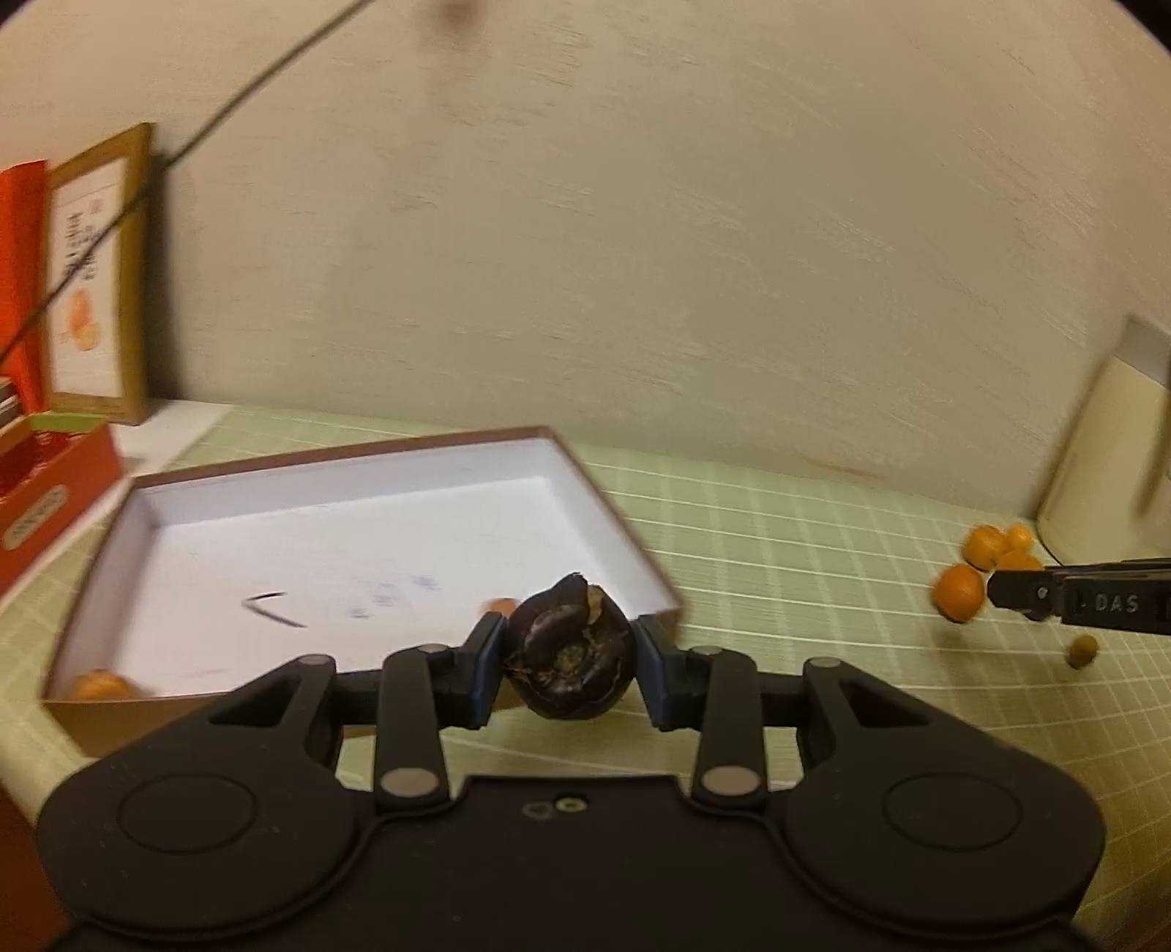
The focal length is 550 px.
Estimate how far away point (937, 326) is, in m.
0.40
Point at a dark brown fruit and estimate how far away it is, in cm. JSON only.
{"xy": [567, 639], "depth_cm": 13.2}
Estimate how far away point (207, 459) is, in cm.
39.4
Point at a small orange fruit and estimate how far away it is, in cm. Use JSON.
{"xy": [957, 593], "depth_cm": 29.9}
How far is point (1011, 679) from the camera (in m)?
0.26
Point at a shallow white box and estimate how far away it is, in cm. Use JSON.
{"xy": [372, 550], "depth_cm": 32.9}
